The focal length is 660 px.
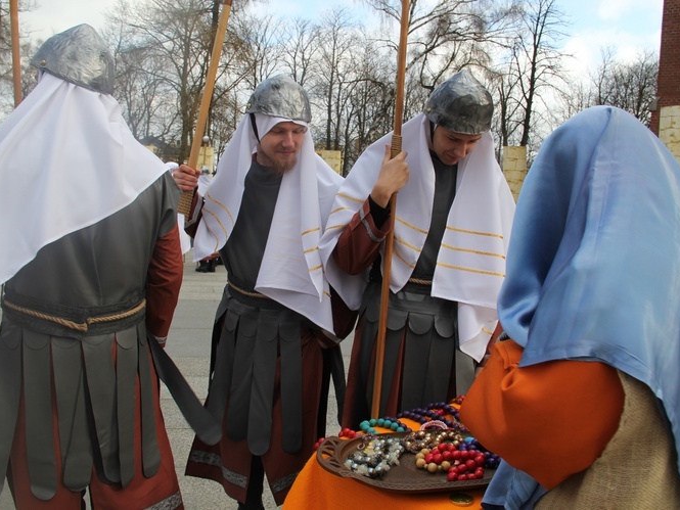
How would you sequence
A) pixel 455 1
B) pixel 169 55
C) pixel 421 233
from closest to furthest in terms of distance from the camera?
pixel 421 233
pixel 169 55
pixel 455 1

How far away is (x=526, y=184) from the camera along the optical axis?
126 centimetres

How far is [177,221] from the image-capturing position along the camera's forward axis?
234 centimetres

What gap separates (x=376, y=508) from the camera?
1570 mm

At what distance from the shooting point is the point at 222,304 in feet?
9.33

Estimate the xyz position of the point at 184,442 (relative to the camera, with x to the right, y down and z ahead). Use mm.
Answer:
(-866, 1043, 3654)

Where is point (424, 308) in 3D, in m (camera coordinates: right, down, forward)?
(0.32, 0.20, 2.51)

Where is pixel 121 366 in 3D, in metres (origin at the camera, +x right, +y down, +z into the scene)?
(-0.74, 0.37, 2.20)

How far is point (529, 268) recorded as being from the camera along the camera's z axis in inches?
48.6

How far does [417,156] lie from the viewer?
8.40 ft

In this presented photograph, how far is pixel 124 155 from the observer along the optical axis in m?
2.11

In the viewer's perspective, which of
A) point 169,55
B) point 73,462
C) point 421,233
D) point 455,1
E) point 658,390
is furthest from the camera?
point 455,1

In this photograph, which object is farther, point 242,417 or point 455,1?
point 455,1

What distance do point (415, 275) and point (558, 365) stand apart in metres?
1.47

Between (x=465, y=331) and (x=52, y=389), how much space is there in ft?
4.71

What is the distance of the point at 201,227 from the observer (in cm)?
288

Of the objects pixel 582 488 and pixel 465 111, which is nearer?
pixel 582 488

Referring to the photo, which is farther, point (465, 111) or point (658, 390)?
point (465, 111)

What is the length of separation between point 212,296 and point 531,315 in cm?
696

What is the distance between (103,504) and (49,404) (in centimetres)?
40

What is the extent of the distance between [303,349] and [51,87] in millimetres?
1371

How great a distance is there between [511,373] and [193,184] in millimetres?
1882

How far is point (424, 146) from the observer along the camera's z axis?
2.54 metres
